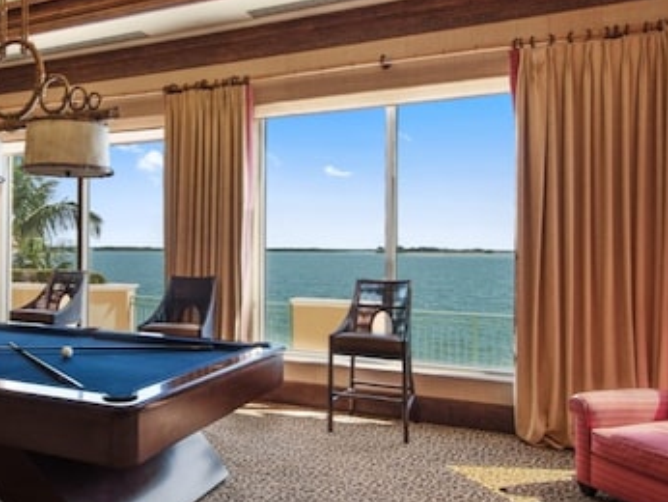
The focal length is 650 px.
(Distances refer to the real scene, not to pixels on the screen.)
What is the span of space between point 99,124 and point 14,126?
1.80ft

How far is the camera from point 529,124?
4427mm

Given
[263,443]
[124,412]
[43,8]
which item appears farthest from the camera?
[43,8]

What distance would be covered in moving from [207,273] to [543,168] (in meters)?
2.56

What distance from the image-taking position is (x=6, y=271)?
6.41 m

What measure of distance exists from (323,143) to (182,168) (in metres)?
4.57

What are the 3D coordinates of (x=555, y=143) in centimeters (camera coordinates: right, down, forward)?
(136, -68, 435)

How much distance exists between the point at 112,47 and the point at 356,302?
10.3 feet

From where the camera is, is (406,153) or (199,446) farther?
(406,153)

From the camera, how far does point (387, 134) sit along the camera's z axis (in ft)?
16.6

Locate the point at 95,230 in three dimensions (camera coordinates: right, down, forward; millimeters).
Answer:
(-2288, -194, 5940)

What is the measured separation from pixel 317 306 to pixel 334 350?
1973 millimetres

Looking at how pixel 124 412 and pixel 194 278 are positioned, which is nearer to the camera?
pixel 124 412

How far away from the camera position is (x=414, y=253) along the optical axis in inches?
200

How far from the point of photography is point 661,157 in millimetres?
4172

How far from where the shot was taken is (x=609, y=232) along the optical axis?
167 inches

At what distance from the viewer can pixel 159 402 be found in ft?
6.93

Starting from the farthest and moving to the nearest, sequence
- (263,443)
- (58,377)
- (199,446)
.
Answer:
(263,443)
(199,446)
(58,377)

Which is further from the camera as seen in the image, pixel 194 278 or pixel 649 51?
pixel 194 278

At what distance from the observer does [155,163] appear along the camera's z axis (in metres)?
6.26

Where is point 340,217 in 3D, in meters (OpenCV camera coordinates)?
(0.04, -0.36, 7.08)

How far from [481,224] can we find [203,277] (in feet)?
7.39

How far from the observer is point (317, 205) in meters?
8.74
